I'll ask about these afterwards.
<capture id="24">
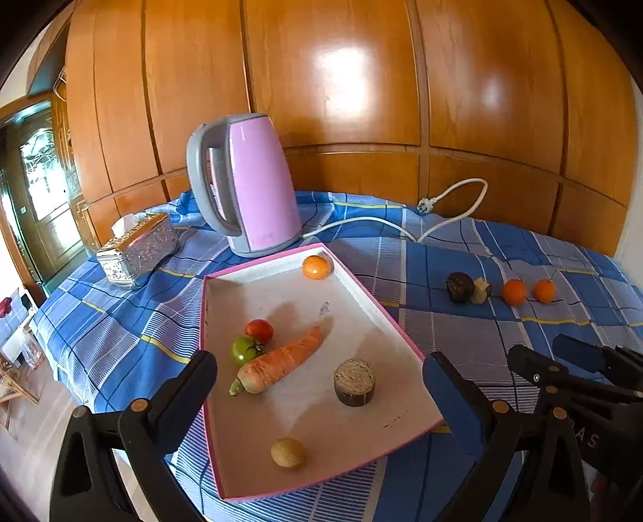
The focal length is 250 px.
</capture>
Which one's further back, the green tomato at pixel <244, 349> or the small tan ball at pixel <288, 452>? The green tomato
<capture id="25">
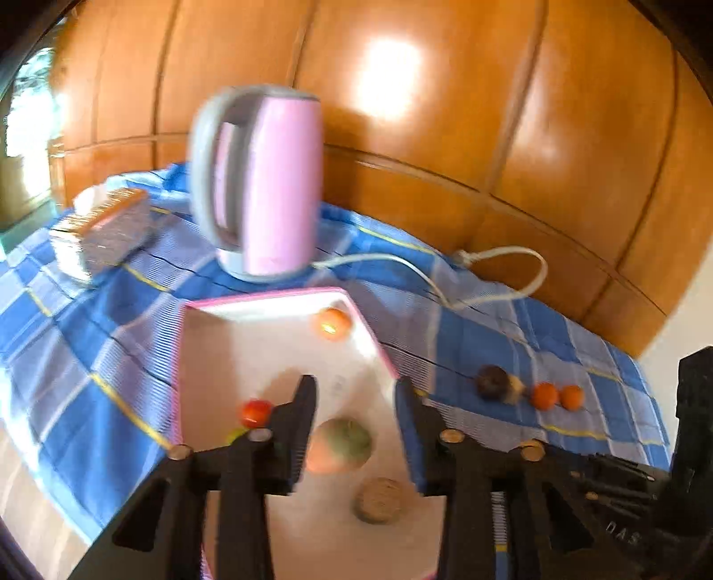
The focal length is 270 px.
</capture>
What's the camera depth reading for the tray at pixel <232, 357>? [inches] 9.6 inches
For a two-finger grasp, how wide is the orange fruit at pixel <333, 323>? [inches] 1.4 inches
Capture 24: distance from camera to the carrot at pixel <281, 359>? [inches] 8.3 inches
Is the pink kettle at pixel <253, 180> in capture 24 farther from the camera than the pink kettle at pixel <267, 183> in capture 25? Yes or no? Yes
